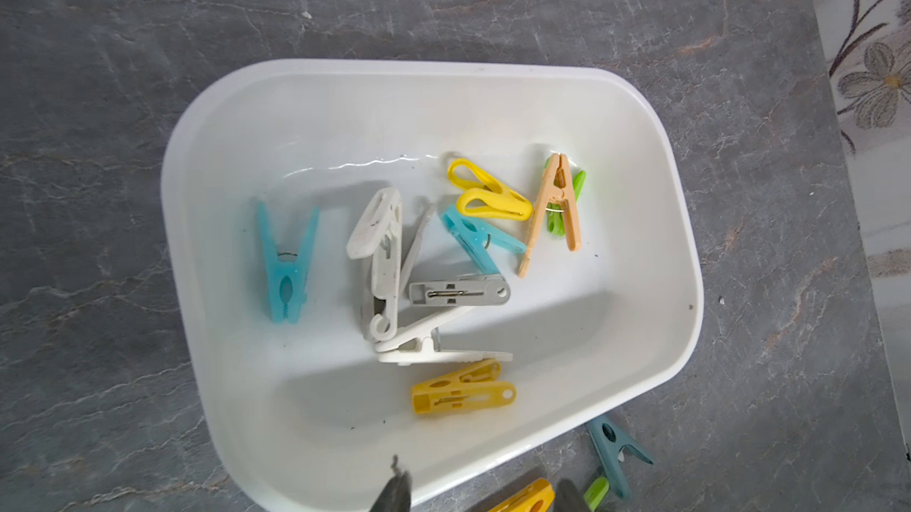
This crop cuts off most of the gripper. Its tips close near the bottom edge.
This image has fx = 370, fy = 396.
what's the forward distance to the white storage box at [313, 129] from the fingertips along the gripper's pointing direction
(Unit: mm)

118 millimeters forward.

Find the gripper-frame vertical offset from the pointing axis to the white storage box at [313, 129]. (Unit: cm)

The gripper should go 7.1 centimeters up.

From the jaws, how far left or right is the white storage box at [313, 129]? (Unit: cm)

Best guess: 7.5 centimeters left.

